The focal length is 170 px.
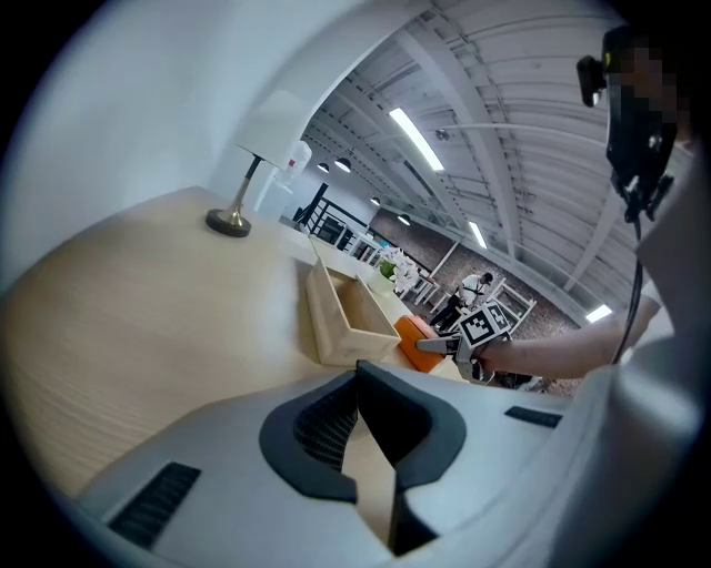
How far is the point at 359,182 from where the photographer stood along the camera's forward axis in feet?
16.105

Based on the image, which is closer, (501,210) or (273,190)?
(273,190)

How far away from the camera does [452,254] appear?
14.537ft

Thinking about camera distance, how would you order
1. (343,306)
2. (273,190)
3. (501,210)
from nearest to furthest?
(343,306) → (273,190) → (501,210)

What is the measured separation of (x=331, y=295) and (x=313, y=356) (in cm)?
10.2

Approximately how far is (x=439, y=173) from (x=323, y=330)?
13.209 ft

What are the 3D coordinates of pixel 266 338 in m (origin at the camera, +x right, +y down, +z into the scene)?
(-0.130, 0.083, 0.219)

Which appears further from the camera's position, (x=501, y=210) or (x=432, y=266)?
(x=432, y=266)

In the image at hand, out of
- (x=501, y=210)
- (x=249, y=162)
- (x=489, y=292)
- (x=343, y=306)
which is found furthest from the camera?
(x=489, y=292)

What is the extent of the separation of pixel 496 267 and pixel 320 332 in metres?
5.129

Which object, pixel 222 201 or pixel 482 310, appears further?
pixel 222 201

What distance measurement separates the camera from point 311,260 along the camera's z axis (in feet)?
1.876

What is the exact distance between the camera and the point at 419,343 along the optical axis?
365mm

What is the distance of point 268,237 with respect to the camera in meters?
0.506

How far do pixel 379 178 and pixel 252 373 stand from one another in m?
5.613

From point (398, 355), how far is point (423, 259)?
15.950 feet

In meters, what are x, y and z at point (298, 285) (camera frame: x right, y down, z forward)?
(-0.139, 0.009, 0.390)

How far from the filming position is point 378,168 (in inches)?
157.31

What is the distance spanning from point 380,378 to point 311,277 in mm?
322

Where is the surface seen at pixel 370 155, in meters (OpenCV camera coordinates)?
(0.373, -3.332, 3.800)

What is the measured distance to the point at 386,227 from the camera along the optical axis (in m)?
5.106

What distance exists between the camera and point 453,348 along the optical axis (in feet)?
1.016

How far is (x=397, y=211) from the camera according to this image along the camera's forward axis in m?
5.182
